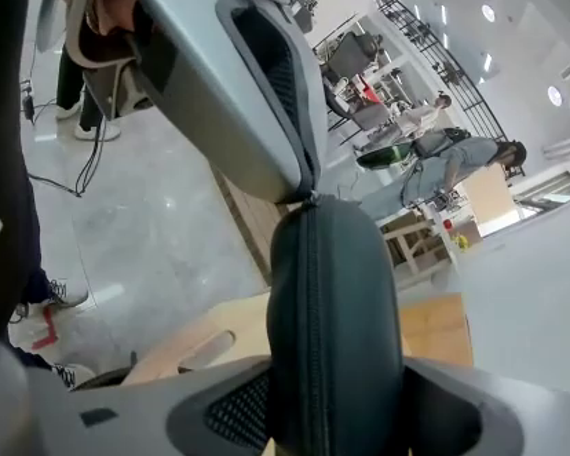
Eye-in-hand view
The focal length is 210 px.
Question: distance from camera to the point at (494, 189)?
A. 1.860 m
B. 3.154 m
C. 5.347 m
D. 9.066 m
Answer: A.

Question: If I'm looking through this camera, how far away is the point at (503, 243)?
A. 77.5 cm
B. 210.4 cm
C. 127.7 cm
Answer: C.

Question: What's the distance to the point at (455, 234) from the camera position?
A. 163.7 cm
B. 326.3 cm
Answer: A.

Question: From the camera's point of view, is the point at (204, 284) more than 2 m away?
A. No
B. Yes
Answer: A.

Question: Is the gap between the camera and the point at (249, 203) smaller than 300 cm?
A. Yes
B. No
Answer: A.

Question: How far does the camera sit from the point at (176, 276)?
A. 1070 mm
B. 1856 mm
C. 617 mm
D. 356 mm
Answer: A.

